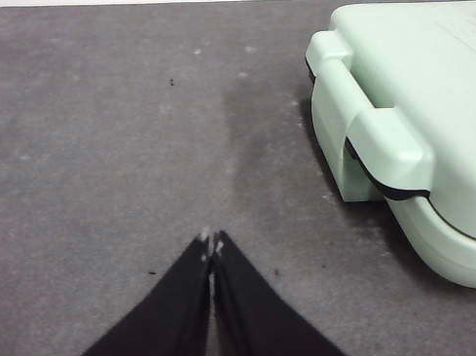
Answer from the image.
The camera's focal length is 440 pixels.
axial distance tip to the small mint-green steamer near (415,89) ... 15 centimetres
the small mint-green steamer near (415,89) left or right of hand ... right
